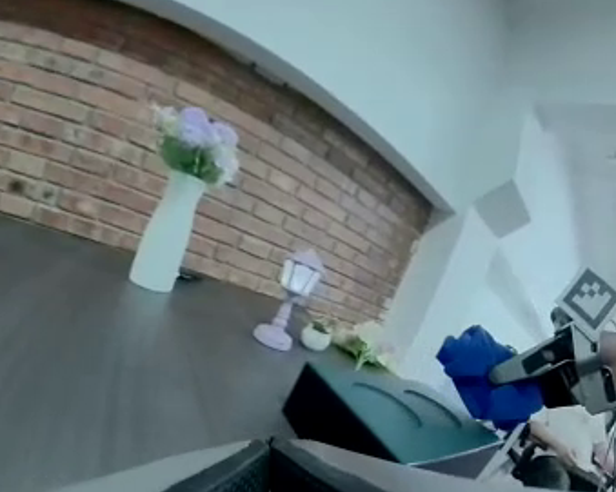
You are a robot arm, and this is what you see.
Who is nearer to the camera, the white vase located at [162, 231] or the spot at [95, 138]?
white vase located at [162, 231]
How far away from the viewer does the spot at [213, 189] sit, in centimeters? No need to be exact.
79
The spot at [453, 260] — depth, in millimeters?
1209
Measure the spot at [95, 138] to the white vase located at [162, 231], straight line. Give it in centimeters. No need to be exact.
41
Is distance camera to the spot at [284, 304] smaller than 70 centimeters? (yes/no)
yes
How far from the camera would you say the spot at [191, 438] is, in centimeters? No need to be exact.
16
